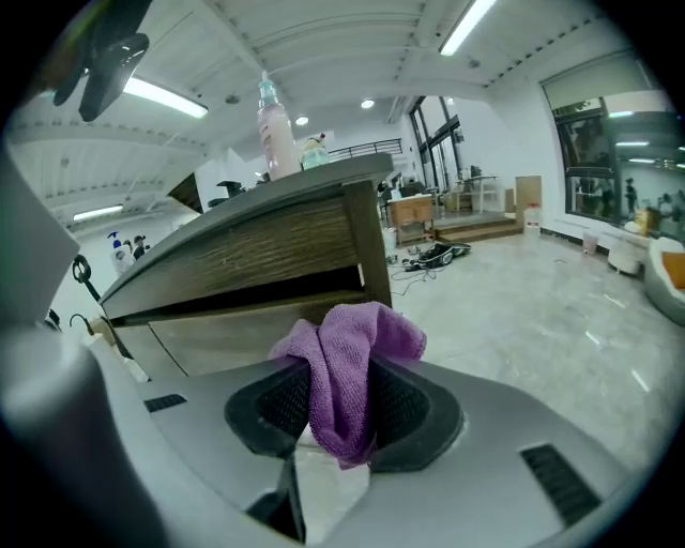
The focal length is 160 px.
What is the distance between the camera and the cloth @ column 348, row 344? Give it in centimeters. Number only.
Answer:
9.5
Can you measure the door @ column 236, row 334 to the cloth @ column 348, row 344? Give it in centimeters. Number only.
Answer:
11.6
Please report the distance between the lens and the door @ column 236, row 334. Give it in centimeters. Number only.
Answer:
13.6
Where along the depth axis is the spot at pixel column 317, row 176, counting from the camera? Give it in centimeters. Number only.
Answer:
8.7
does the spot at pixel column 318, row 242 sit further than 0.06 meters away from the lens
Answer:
yes
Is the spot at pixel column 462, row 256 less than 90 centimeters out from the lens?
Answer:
no
